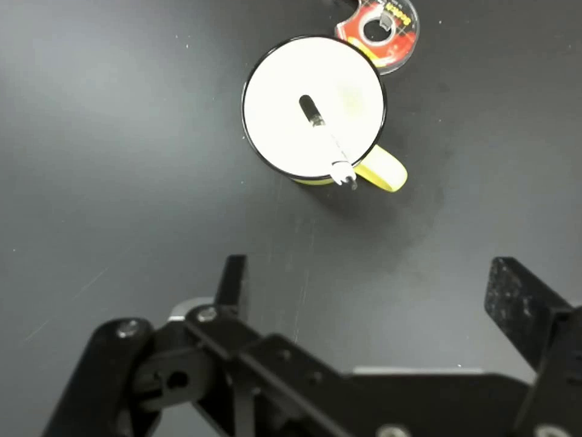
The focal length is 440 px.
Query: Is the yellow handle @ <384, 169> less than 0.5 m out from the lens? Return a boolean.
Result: true
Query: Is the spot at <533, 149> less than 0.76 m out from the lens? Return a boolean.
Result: true
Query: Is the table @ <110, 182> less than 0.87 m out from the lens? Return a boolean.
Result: true
